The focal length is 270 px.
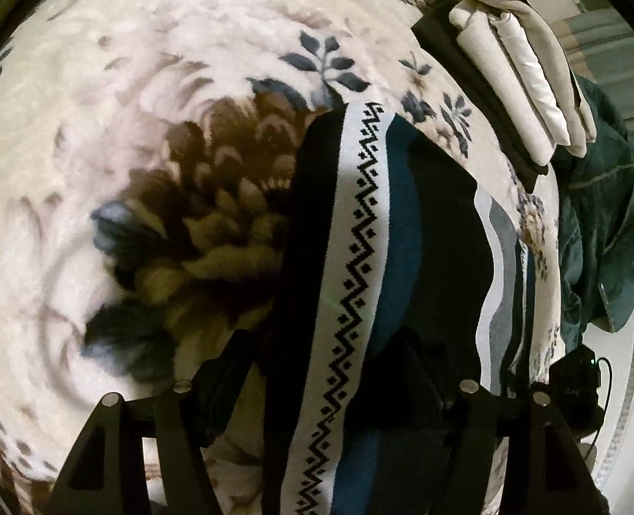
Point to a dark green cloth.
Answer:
[605, 226]

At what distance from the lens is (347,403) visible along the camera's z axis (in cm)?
9.5

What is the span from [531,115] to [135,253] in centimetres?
44.1

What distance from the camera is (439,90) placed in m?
0.246

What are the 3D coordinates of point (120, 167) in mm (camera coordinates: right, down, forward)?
(-99, -45, 103)

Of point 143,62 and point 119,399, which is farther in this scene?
point 143,62

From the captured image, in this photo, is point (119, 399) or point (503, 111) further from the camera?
point (503, 111)

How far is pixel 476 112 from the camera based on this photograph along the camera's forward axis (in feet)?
0.936

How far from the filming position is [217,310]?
124mm

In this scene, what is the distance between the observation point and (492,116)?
0.949 ft

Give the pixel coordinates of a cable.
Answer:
[609,389]

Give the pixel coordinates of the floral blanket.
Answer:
[103,139]

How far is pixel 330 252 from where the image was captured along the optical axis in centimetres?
10.3

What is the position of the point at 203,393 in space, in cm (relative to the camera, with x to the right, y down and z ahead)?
(-3.6, 4.2, 7.2)

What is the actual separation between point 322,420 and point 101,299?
0.114m

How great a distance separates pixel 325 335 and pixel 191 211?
0.281 feet

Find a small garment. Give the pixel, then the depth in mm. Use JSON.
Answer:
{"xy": [357, 236], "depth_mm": 105}

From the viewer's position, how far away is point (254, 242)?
13.5cm

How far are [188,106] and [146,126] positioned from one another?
2.6cm

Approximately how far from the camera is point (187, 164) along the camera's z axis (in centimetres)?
12.0

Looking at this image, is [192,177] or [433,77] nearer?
[192,177]
